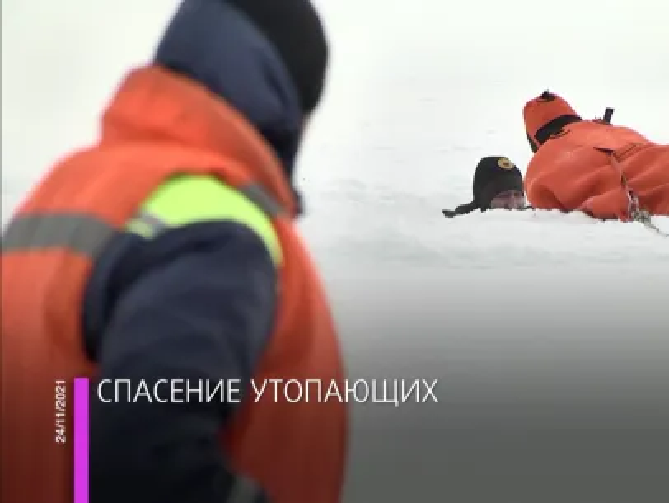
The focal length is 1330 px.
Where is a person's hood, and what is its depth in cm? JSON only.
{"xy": [546, 117], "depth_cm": 491.5}
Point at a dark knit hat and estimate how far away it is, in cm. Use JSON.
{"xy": [490, 183], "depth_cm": 490.9}
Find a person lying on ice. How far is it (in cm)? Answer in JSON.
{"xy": [663, 177], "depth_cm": 494.5}
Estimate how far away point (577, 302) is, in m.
4.757
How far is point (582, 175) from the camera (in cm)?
498.8
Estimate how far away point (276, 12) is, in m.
4.188
